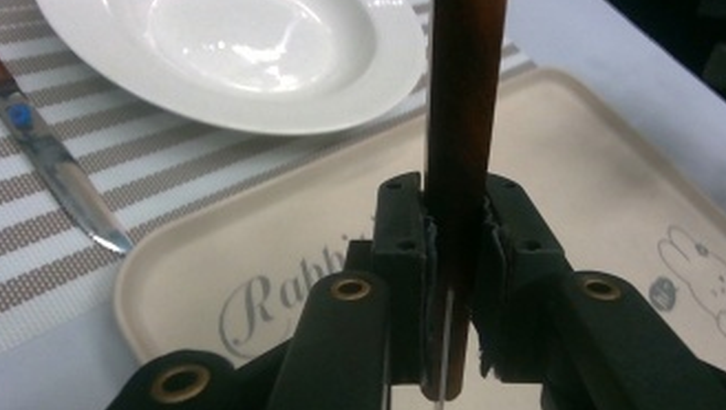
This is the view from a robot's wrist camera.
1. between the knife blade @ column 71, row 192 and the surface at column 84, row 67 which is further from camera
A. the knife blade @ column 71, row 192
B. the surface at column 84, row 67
B. the surface at column 84, row 67
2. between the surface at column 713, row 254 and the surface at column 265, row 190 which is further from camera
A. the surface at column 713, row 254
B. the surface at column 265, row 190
A. the surface at column 713, row 254
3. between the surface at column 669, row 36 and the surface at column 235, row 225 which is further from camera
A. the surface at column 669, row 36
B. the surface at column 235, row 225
A. the surface at column 669, row 36
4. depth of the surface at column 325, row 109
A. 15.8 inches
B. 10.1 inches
B. 10.1 inches
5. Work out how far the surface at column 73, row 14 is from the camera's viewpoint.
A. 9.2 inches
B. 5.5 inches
A. 9.2 inches
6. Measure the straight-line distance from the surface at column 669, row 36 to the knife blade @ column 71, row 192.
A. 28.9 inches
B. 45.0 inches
A. 28.9 inches
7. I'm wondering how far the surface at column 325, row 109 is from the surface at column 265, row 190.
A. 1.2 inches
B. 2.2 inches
B. 2.2 inches
